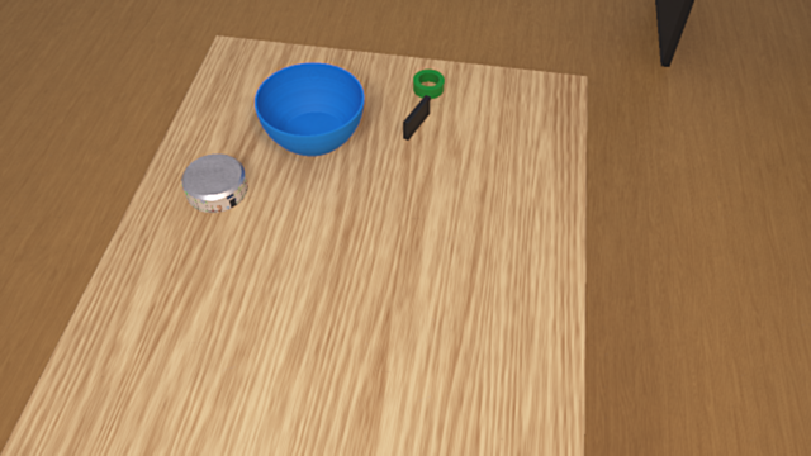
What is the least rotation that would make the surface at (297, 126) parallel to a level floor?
around 1°
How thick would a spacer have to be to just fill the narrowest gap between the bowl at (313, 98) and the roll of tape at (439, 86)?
around 11 cm
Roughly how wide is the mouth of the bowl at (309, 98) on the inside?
around 15 cm
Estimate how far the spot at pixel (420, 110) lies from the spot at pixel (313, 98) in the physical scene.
around 17 cm
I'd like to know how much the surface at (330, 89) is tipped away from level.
around 65°
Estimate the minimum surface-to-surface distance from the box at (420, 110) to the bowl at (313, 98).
around 6 cm
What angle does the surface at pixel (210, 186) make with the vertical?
around 90°
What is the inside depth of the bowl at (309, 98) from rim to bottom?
around 7 cm
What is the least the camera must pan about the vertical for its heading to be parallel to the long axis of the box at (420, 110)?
around 29°
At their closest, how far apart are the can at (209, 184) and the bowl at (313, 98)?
around 5 cm
